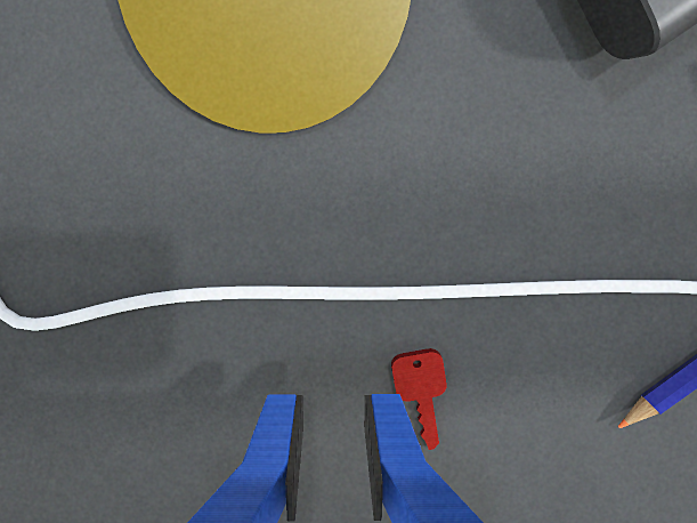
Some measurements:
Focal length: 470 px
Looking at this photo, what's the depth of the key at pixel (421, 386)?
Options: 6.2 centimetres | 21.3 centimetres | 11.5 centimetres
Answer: 21.3 centimetres
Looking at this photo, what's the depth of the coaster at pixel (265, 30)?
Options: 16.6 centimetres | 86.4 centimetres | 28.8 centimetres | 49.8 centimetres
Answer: 16.6 centimetres
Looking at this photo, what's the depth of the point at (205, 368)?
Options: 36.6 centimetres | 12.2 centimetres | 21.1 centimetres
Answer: 21.1 centimetres
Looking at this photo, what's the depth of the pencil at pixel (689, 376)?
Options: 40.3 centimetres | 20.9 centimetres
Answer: 20.9 centimetres
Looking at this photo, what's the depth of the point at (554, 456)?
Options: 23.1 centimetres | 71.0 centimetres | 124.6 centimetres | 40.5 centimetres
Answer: 23.1 centimetres
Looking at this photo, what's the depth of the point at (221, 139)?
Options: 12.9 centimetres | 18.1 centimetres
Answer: 18.1 centimetres
